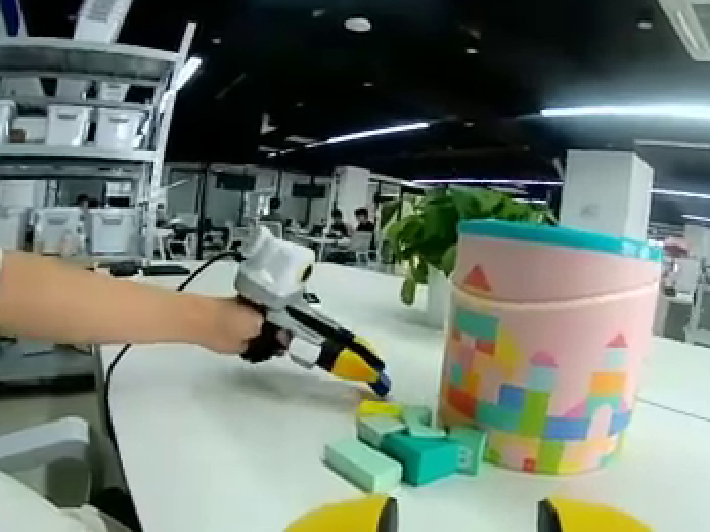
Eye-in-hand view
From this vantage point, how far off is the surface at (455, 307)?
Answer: Looks like 37.1 centimeters.
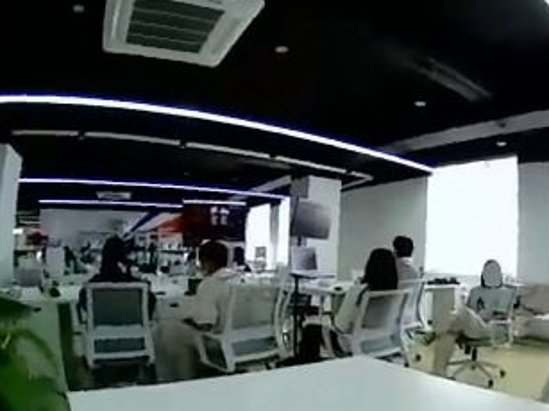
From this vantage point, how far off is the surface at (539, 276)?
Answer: Looks like 381.9 centimeters.
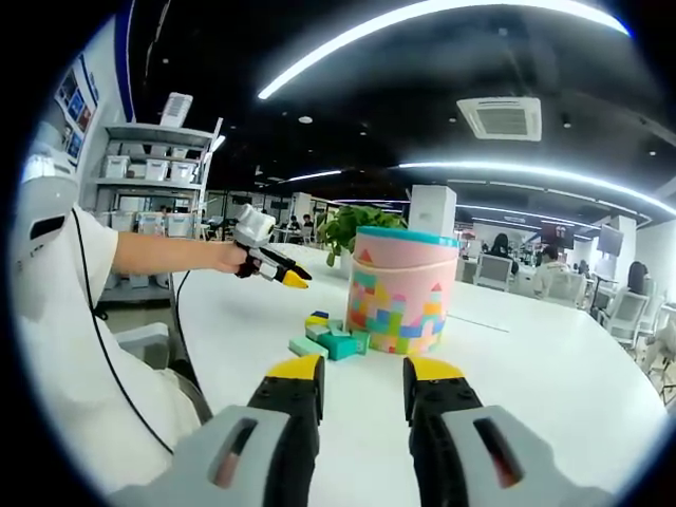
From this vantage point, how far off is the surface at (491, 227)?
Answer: Looks like 509.0 centimeters.
